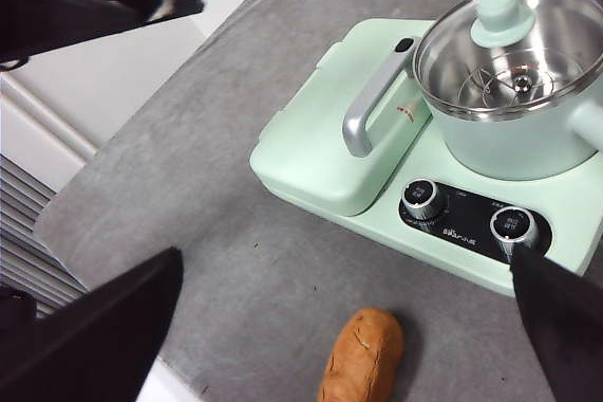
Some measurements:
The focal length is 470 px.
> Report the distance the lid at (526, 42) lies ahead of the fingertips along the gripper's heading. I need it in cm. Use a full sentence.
The forward offset of the lid at (526, 42) from the gripper's fingertips along the tool axis is 28.1 cm.
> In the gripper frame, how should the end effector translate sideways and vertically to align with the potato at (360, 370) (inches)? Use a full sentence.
To line the gripper up with the potato at (360, 370) in its own frame, it should move 0.4 in right and 8.8 in down.
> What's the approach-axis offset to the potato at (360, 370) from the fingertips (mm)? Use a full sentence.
In the gripper's forward direction, the gap from the tips to the potato at (360, 370) measures 178 mm.
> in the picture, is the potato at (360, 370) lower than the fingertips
Yes.
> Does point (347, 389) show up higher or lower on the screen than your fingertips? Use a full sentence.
Point (347, 389) is lower in the camera image.
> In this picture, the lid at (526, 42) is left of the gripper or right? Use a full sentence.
The lid at (526, 42) is positioned to the gripper's right.
